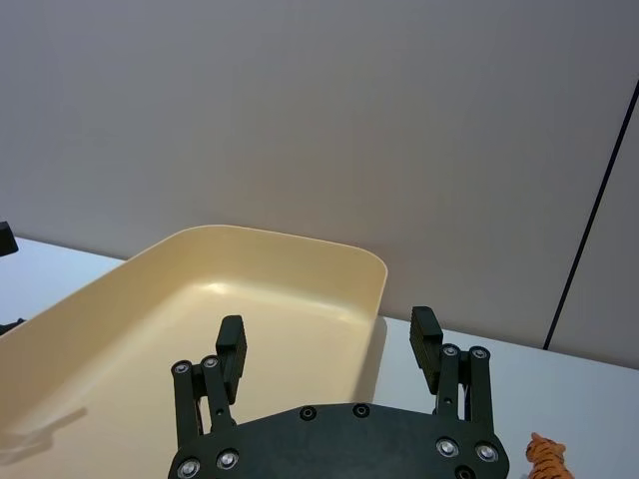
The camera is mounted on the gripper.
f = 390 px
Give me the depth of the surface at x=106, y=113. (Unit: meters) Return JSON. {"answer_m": 0.451}
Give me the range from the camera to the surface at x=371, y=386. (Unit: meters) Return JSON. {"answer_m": 0.355}
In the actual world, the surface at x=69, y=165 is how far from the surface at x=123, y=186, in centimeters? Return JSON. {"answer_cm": 8.1}
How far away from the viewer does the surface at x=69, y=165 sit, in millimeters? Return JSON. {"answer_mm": 503}
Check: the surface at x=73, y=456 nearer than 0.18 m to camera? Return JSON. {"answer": false}
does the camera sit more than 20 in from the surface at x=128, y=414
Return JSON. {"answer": false}
